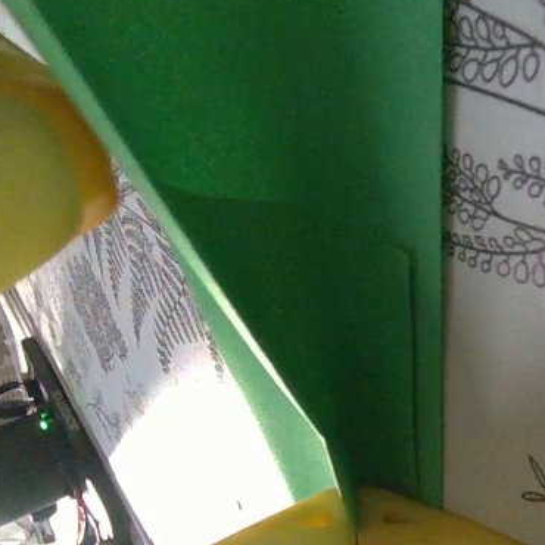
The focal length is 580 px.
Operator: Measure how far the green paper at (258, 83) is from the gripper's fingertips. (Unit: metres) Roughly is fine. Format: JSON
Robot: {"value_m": 0.07}
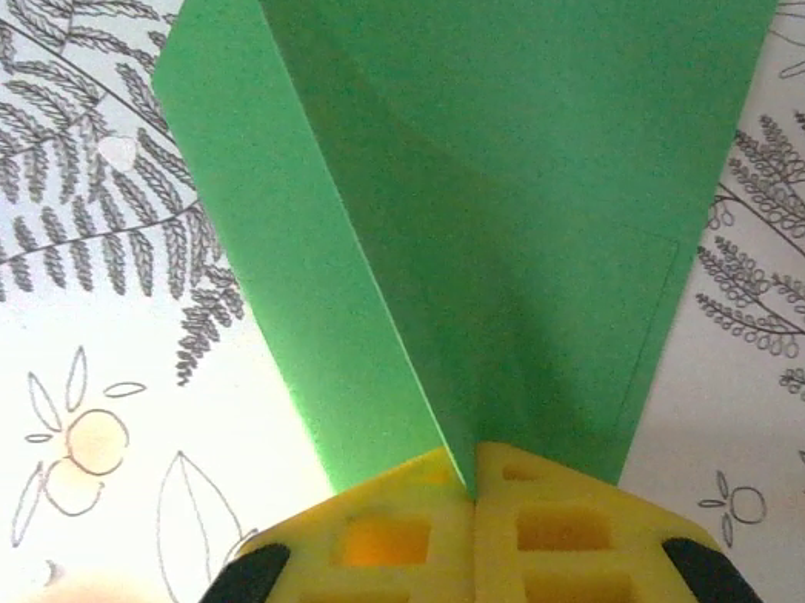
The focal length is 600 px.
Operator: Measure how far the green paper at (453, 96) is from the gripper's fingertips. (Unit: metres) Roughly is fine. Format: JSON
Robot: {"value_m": 0.06}
